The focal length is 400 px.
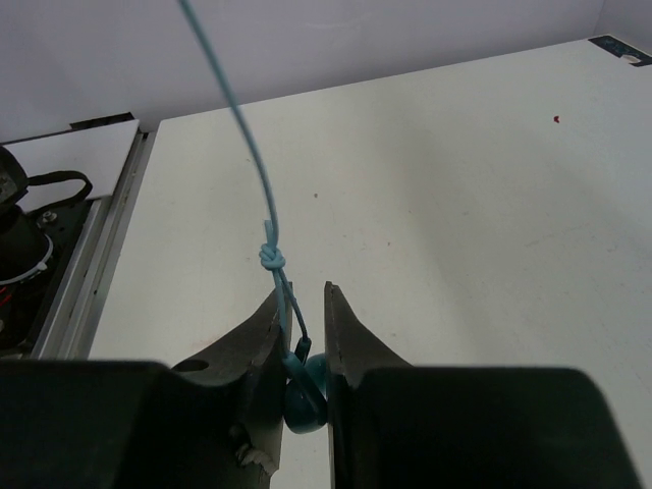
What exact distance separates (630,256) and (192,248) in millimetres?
391

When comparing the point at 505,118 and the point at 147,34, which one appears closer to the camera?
the point at 505,118

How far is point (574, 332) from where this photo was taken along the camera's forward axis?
284 mm

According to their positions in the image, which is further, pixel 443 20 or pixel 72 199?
pixel 443 20

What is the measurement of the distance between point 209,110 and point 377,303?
1.513 feet

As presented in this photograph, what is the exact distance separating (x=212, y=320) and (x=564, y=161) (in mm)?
387

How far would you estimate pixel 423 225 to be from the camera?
379 millimetres

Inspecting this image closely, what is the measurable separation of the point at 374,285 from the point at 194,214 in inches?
8.65

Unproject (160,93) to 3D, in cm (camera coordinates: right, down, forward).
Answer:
(-25.1, -23.8, 59.9)

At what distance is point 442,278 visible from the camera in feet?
1.09

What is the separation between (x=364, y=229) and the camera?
0.39 m

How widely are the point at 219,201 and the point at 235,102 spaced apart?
23.1cm

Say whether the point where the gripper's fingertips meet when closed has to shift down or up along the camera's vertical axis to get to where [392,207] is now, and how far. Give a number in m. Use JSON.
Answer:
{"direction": "up", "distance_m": 0.060}

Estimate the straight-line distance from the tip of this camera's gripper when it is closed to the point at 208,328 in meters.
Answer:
0.21

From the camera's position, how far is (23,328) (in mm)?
345

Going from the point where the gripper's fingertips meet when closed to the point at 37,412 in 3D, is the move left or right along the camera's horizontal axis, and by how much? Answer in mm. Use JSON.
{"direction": "left", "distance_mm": 17}

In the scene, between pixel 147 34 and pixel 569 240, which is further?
pixel 147 34

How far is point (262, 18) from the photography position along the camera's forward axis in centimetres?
54.8

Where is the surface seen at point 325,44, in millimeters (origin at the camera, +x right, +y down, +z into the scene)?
(-1, -303, 583)

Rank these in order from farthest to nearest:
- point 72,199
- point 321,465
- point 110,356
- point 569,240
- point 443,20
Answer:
point 443,20 > point 72,199 > point 569,240 > point 110,356 > point 321,465

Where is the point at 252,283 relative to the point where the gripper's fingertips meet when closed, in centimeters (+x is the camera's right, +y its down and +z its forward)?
(-6.0, 1.3, 20.6)

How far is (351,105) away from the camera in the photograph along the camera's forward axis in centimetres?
55.7

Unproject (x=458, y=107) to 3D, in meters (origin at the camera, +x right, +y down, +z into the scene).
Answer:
(0.173, -0.187, 0.518)

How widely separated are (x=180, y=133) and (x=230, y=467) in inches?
22.64

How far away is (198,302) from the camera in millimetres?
349

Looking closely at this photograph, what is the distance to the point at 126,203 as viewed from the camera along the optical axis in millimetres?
480

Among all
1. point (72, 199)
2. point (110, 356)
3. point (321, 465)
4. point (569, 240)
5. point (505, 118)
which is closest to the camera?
point (321, 465)
